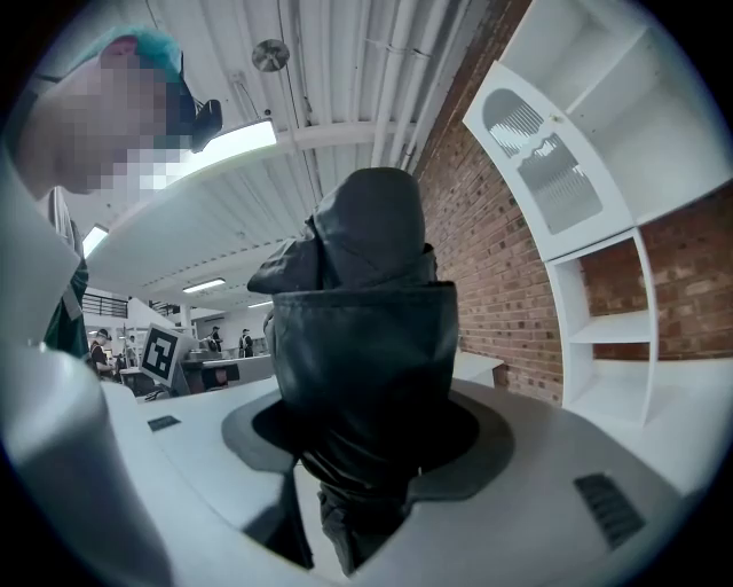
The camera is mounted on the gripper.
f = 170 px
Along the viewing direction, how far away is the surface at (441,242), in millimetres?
1437 millimetres

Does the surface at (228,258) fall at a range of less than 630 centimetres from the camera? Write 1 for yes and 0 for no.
1

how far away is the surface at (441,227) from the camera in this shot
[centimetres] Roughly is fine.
138 centimetres

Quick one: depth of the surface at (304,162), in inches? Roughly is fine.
61 inches

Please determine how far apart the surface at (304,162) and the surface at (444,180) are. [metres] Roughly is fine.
1.45 metres

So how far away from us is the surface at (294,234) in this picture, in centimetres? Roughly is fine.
291 centimetres

